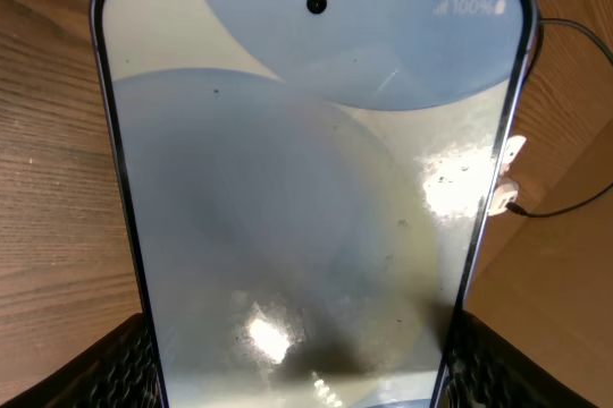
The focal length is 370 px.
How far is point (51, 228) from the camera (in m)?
0.234
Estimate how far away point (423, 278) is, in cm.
8.3
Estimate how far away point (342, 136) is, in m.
0.071
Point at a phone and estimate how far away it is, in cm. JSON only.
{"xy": [310, 113], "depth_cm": 7.0}
